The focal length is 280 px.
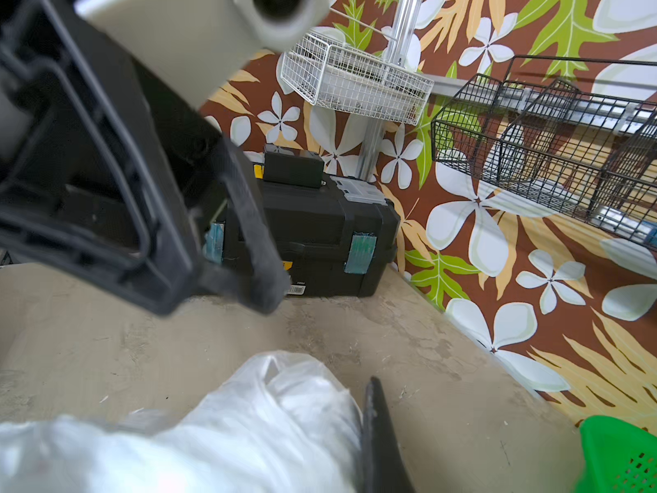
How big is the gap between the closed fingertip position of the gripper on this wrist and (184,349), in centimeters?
36.0

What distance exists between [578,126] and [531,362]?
0.37 metres

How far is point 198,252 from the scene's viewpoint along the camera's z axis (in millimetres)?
66

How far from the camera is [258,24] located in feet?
0.36

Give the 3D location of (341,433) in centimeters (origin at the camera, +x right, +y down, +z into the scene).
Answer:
(0.3, 4.7, 7.4)

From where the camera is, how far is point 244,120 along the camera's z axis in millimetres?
566

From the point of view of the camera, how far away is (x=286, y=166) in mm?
461

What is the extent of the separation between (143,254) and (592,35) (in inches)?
23.49

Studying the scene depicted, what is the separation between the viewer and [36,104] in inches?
2.93

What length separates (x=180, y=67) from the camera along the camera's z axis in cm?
11.6

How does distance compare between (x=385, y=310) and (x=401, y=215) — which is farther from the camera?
(x=401, y=215)

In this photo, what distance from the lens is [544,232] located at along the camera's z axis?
46.3 centimetres

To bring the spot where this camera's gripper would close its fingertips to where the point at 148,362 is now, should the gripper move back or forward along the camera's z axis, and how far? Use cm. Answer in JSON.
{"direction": "forward", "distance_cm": 26.0}

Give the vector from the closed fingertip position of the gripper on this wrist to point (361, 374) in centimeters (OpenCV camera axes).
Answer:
(4.9, 12.7, 31.6)

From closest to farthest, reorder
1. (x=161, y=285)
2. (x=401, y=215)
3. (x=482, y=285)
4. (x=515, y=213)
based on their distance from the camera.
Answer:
(x=161, y=285) < (x=515, y=213) < (x=482, y=285) < (x=401, y=215)

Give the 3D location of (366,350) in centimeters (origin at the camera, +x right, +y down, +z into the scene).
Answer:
(6.3, 15.8, 45.4)

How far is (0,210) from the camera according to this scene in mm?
71

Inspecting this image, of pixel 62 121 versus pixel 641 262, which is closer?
pixel 62 121

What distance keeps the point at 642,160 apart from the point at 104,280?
0.55m

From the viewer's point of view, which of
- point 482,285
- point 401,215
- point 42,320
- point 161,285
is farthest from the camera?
point 401,215

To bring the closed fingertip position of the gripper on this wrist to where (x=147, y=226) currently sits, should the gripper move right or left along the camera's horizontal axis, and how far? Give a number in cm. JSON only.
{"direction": "left", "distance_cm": 4.4}

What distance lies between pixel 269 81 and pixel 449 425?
0.63 metres

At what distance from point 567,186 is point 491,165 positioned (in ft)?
0.41

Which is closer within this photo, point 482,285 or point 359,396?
point 359,396

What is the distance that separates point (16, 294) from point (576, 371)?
854 mm

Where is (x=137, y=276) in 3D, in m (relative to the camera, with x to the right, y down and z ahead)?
(-0.046, 0.007, 0.067)

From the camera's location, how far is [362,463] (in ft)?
0.22
